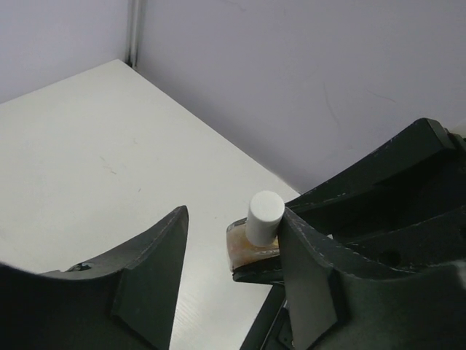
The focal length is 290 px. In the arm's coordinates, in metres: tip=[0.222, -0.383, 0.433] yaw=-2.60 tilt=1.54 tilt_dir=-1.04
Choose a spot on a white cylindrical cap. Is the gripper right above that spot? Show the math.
White cylindrical cap: at (266, 211)
Spot straight below the gripper: (149, 338)
Gap right in the image ≈ 0.008 m
Gap up in the image ≈ -0.012 m (measured in the arm's xy plane; from this camera angle, the point appears above the landing spot)
Image right, in the arm's axes = (cos(yaw), sin(yaw)) = (cos(-2.60), sin(-2.60)) = (-0.857, -0.516)
Image up, in the arm's axes = (-sin(yaw), cos(yaw)) = (0.516, -0.857)
Move = gap right · image right + gap up · image up = 0.008 · (-0.857, -0.516) + (-0.012) · (0.516, -0.857) = (-0.013, 0.006) m
Target = tip + move = (0.222, -0.383) + (-0.013, 0.006) = (0.209, -0.377) m
Distance to move = √((-0.013)² + 0.006²) = 0.014 m
Lined up (within 0.02 m)? 0.014 < 0.02, so yes
